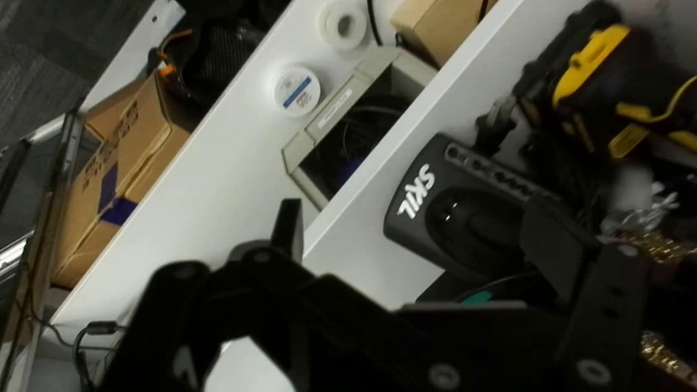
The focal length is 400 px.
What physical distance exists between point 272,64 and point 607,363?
58.6 cm

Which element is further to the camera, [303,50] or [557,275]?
[303,50]

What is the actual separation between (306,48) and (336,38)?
0.046 m

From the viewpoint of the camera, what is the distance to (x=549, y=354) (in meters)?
0.074

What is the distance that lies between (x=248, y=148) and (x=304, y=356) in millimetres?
563

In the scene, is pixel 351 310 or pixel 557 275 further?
pixel 557 275

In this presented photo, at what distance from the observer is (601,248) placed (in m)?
0.123

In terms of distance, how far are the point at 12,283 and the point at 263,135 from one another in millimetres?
469

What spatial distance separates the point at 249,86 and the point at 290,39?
0.296 ft

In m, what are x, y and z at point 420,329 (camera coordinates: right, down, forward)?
(0.013, 0.025, 0.076)

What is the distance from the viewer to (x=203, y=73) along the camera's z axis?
846 millimetres

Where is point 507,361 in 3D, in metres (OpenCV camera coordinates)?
(0.031, 0.032, 0.079)

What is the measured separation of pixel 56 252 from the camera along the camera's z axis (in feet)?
2.399

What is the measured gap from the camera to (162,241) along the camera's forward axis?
63.1cm

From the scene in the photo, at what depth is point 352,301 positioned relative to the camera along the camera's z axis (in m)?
0.087

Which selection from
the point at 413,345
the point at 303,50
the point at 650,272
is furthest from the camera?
the point at 303,50

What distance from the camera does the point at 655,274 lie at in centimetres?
11.8

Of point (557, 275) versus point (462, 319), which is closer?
point (462, 319)

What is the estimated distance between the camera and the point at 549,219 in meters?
0.143

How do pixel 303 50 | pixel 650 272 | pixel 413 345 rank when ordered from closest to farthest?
1. pixel 413 345
2. pixel 650 272
3. pixel 303 50

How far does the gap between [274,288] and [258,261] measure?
1.4 centimetres

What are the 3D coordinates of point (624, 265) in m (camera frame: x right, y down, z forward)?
(0.076, 0.019, 0.111)

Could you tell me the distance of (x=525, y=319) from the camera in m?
0.092
